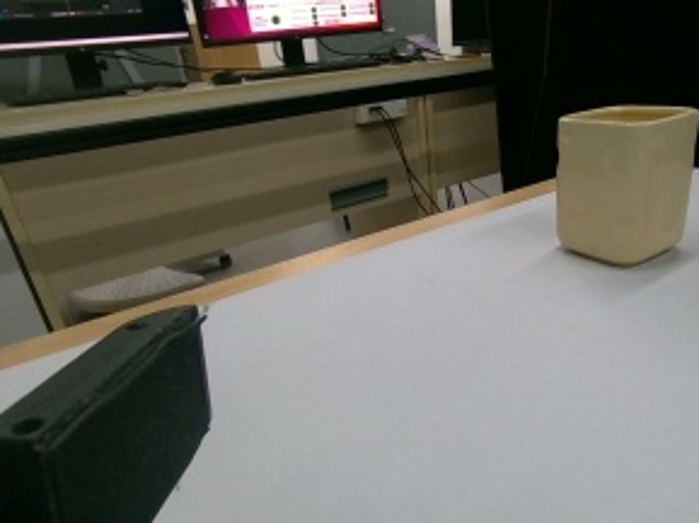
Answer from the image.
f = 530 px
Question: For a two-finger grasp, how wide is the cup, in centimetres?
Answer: Approximately 9.8 cm

